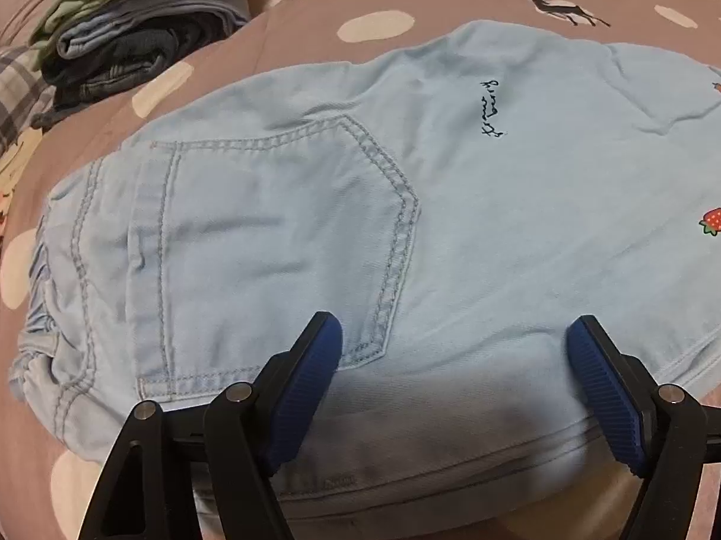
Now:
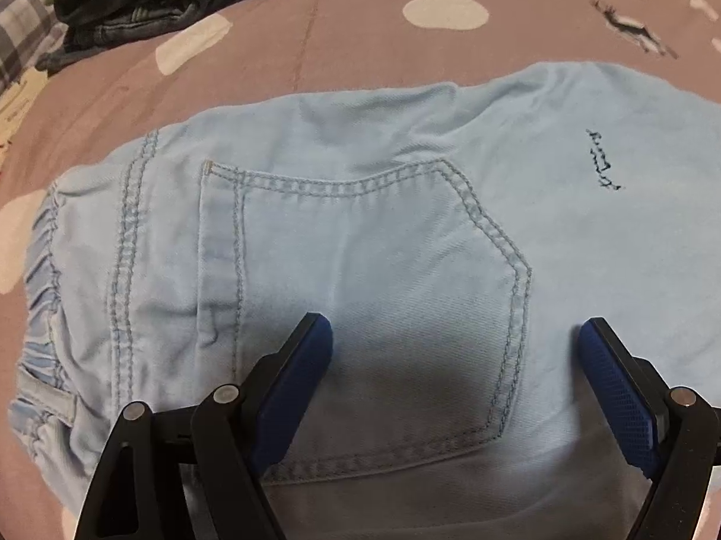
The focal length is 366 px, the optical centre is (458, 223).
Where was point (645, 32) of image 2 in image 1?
[577, 10]
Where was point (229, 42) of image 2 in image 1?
[192, 83]
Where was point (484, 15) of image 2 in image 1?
[410, 22]
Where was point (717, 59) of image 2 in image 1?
[658, 22]
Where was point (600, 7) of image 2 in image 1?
out of view
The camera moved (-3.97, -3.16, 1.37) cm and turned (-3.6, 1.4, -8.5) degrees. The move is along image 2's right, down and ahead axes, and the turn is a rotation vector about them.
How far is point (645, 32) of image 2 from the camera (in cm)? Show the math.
Match in image 1: (577, 10)
Lens distortion: too large to triangulate
Depth by eye ≈ 30.3 cm
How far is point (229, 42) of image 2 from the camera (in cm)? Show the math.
Match in image 1: (192, 83)
Lens distortion: too large to triangulate
Depth by eye ≈ 18.8 cm
